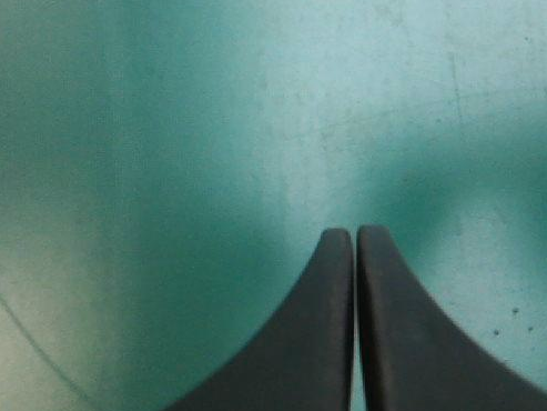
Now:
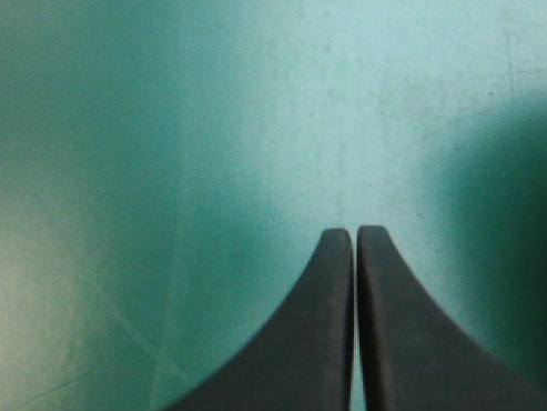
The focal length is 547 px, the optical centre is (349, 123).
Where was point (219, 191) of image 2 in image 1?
[153, 241]
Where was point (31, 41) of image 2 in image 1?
out of view
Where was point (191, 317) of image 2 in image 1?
[126, 375]
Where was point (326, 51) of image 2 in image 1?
[263, 88]
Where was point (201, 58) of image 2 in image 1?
[131, 103]
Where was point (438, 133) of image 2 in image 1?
[384, 165]
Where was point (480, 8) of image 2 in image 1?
[423, 33]
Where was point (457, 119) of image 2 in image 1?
[404, 149]
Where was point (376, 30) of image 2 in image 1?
[314, 63]
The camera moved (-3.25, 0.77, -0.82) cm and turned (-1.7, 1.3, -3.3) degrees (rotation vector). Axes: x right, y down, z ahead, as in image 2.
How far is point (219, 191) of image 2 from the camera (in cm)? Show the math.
Same point in image 1: (153, 241)
Lens distortion: small
Corrected for the turn = (153, 241) rotated by (1.7, -1.3, 3.3) degrees = (134, 213)
Shift in x = 134 − 219 = -85 px
Pixels from centre = 134 − 349 = -215 px
Depth = (focal length × move right − pixels from centre × move ahead) / shift = (547 × (-3.25) − (-215) × (-0.82)) / (-85) = (-1777.75 − 176.3) / (-85) = -1954.05 / (-85) = 23.0 cm
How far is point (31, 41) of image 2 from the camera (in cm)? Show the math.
Same point in image 1: out of view, so can't triangulate
Depth by eye ≈ 22.7 cm
